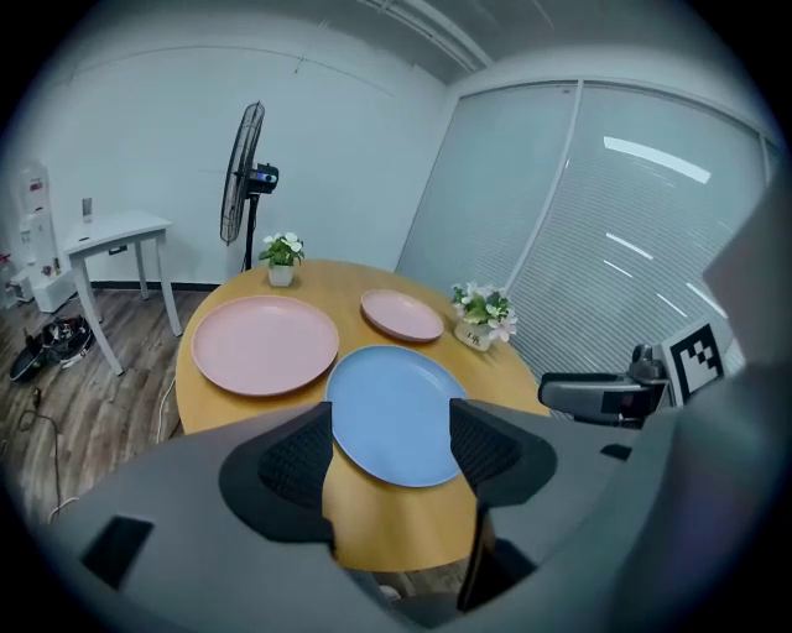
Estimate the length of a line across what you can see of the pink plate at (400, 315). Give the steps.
Physical span ≈ 24.1 cm
Opposite edges: (362, 300), (441, 332)
Apparent span = √((441 − 362)² + (332 − 300)²) = 85 px
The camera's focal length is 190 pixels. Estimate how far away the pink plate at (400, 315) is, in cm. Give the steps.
Distance from the camera = focal length × physical span / apparent span = 190 × 24.1 / 85 = 53.9 cm
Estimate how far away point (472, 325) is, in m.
0.532
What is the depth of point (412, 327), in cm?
52.2
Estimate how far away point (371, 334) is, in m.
0.441
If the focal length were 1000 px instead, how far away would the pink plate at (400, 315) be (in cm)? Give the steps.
Distance from the camera = focal length × physical span / apparent span = 1000 × 24.1 / 85 = 283.5 cm
